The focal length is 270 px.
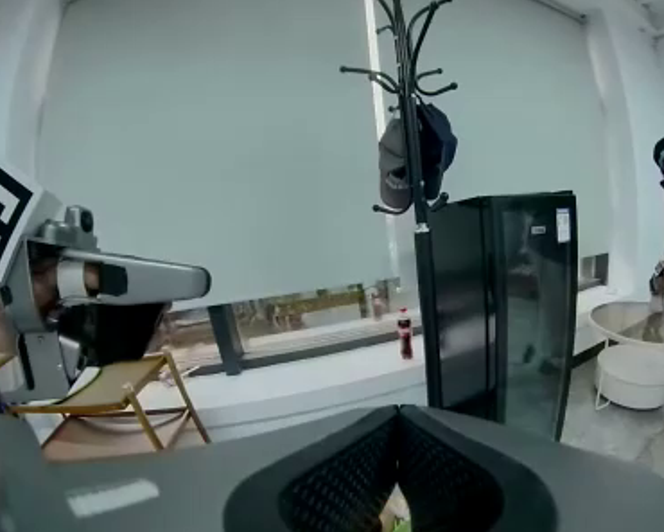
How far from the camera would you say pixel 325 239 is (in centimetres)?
120.5

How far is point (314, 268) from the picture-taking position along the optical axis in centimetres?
121.7

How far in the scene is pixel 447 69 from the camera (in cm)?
110.1

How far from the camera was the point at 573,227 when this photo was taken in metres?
0.646

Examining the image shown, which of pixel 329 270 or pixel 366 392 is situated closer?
pixel 366 392

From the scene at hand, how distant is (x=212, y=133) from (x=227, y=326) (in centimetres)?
84.4

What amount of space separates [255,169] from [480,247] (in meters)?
0.946

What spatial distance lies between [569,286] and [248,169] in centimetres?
131.8

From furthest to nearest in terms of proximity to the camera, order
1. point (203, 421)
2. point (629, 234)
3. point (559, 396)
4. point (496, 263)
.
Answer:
1. point (629, 234)
2. point (203, 421)
3. point (559, 396)
4. point (496, 263)

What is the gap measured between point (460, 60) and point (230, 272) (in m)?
1.517

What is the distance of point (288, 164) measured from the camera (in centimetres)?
115.5

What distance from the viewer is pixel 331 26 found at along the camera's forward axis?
3.526ft

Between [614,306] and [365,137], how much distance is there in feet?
5.362

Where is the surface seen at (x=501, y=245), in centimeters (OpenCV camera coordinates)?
(44.9, -6.0, 62.9)

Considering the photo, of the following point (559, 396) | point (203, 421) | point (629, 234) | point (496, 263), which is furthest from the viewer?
point (629, 234)

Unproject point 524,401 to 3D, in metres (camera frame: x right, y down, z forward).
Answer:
(0.625, 0.466, 0.694)

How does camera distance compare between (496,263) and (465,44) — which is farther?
(465,44)

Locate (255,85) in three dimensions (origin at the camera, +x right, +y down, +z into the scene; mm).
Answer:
(-368, -784, 1101)

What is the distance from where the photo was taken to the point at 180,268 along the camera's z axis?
201mm

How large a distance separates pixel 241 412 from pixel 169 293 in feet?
3.457

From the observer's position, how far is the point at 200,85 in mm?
1086

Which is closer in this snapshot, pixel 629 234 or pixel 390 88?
pixel 390 88

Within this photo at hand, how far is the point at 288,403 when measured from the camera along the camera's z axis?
41.49 inches
